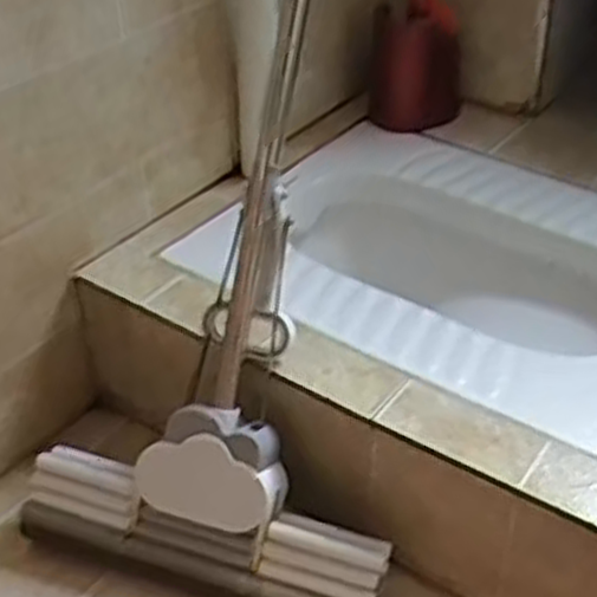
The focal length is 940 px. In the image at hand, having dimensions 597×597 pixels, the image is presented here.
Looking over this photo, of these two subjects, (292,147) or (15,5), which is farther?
(292,147)

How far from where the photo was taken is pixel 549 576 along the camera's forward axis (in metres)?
0.839

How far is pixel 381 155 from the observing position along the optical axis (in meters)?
1.312

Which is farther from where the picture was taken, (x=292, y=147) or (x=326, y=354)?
(x=292, y=147)

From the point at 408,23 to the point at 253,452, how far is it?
72.0cm

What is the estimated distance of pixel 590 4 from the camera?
4.379ft

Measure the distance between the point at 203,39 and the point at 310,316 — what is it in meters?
0.363

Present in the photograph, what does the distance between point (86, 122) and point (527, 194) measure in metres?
0.549

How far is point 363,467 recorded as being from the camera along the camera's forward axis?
92.6 cm

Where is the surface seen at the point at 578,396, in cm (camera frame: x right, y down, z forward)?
(28.3, 9.9, 93.2)

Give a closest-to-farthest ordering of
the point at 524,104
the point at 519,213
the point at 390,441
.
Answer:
the point at 390,441, the point at 519,213, the point at 524,104

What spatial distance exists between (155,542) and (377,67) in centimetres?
77.0

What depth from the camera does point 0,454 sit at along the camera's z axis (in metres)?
1.071

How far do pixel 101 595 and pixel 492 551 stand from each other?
39.4cm

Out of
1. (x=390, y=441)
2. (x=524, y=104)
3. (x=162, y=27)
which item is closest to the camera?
(x=390, y=441)

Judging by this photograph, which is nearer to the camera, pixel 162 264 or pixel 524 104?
pixel 162 264

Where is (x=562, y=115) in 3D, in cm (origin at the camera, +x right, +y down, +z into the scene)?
(39.7, -27.6, 138.3)

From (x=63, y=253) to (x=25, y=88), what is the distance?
0.203 m

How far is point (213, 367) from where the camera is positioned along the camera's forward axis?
0.949 m

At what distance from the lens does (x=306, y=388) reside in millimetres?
920

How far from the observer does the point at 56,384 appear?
1106 millimetres

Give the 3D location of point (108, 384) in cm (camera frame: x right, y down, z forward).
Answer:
(-22.9, 10.4, 115.4)

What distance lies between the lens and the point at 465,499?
863 millimetres
